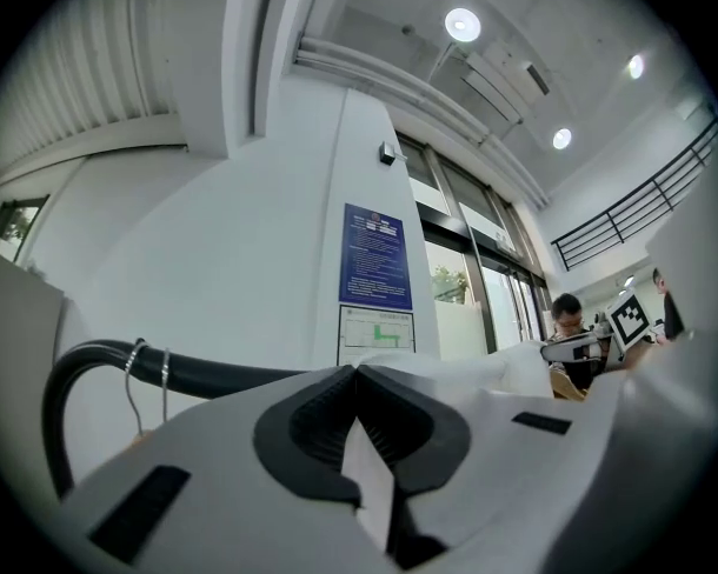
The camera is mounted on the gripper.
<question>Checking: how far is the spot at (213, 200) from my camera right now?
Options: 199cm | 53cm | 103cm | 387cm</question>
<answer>53cm</answer>
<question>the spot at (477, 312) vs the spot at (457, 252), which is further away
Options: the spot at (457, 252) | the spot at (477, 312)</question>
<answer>the spot at (457, 252)</answer>
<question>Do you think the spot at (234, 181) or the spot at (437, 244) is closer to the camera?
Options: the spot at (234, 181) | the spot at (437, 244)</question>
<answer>the spot at (234, 181)</answer>
